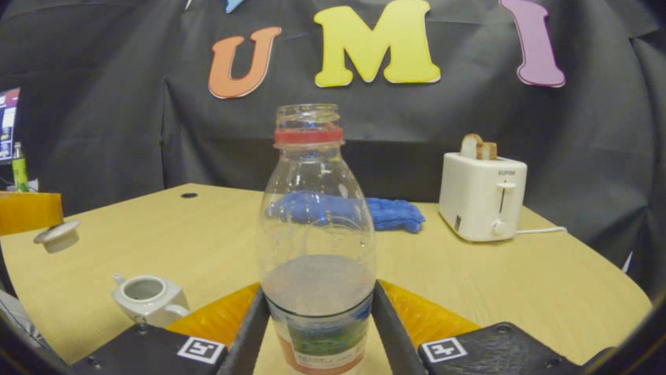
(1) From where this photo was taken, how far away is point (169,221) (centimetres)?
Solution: about 43.8 cm
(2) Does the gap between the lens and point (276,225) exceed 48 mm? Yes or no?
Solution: yes
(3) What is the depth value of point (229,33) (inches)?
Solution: about 27.9 in
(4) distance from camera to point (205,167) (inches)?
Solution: about 32.2 in
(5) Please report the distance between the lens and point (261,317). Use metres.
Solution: about 0.108 m
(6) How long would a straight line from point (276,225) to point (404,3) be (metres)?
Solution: about 0.716 m
